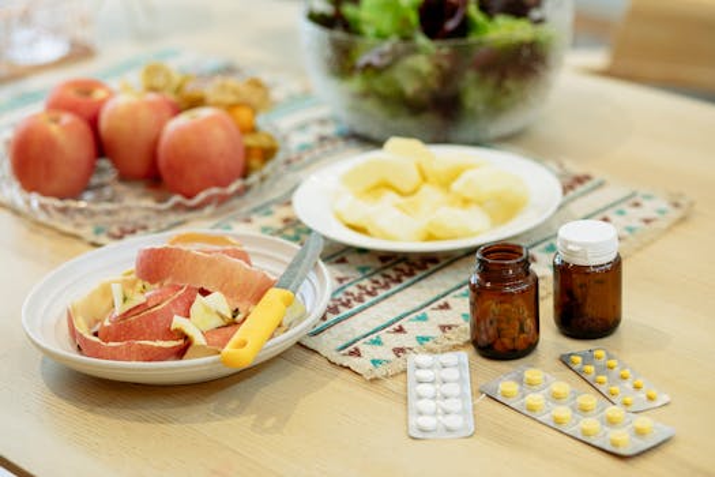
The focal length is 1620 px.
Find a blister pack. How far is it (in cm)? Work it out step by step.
Location: (576, 412)
Edges: (485, 383), (659, 443)
Apparent size = √((659 − 485)² + (443 − 383)²) = 184 px
Actual size ≈ 11.0 cm
Depth = focal length × actual size / apparent size = 1620 × 11.0 / 184 = 96.8 cm
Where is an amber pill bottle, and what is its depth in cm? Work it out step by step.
Location: (587, 280)
Edges: (587, 221), (587, 338)
Apparent size = 338 − 221 = 117 px
Actual size ≈ 7.4 cm
Depth = focal length × actual size / apparent size = 1620 × 7.4 / 117 = 102.5 cm
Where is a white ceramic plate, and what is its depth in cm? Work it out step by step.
Location: (123, 258)
Edges: (22, 320), (330, 293)
Apparent size = √((330 − 22)² + (320 − 293)²) = 309 px
Actual size ≈ 20.7 cm
Depth = focal length × actual size / apparent size = 1620 × 20.7 / 309 = 108.5 cm
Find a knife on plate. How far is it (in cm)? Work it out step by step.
Location: (271, 307)
Edges: (229, 367), (320, 236)
Apparent size = √((320 − 229)² + (367 − 236)²) = 160 px
Actual size ≈ 9.9 cm
Depth = focal length × actual size / apparent size = 1620 × 9.9 / 160 = 100.2 cm
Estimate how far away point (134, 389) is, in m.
1.033
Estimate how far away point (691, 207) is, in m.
1.234
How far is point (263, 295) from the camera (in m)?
1.044
